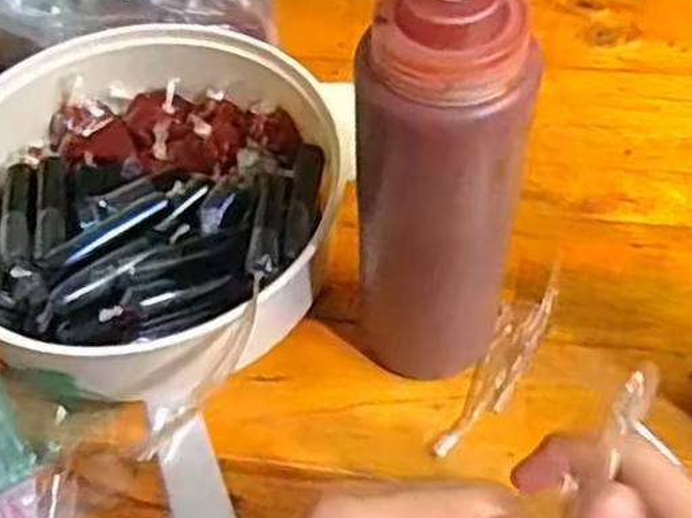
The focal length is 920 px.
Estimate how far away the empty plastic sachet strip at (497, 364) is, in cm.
48.3
